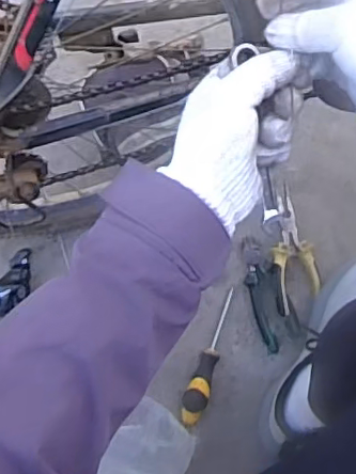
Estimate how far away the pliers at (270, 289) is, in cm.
95.5
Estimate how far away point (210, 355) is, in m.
0.915
